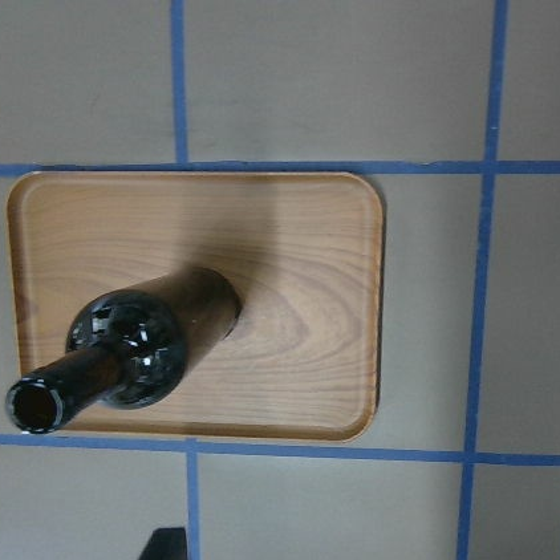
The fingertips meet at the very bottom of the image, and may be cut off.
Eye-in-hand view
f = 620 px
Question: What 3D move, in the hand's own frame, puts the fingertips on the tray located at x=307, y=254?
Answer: 2.8 centimeters to the left, 7.3 centimeters up and 35.1 centimeters forward

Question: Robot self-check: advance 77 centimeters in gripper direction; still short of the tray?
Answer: No

